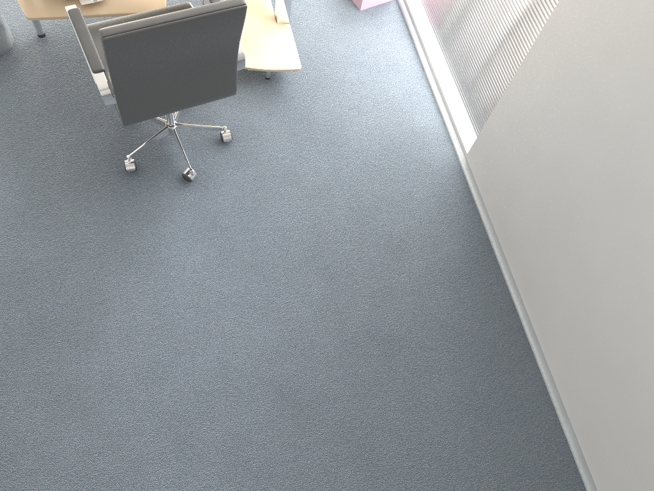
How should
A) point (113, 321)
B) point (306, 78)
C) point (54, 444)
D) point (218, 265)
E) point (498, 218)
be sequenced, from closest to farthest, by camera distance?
point (54, 444) → point (113, 321) → point (218, 265) → point (498, 218) → point (306, 78)

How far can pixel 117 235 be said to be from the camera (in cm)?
259

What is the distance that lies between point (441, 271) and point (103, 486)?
1711 millimetres

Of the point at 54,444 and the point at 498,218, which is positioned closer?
the point at 54,444

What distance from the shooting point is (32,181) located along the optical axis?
105 inches

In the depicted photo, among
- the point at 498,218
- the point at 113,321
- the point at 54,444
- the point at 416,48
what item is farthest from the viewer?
the point at 416,48

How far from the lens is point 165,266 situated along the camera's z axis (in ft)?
8.39

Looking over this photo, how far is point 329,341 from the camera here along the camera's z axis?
2.51 m

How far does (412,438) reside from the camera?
2367 mm

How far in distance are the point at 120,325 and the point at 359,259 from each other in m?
1.11

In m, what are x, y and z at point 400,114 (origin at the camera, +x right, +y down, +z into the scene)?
(0.41, -0.73, 3.15)

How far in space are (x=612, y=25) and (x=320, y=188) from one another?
1.45m

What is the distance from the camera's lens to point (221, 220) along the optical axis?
270 cm

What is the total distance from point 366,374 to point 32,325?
142 cm

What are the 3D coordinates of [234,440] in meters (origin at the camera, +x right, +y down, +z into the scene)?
(-0.37, 0.78, 2.27)

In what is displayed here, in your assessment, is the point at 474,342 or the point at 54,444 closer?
the point at 54,444

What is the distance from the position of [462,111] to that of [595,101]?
1156 millimetres

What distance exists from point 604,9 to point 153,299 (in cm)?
207

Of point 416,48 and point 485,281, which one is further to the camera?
point 416,48

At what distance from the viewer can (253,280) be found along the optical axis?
2.59 meters

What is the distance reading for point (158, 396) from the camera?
2.30 meters

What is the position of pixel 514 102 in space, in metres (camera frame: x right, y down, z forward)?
(0.84, -0.64, 2.53)

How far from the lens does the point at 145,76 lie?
81.6 inches
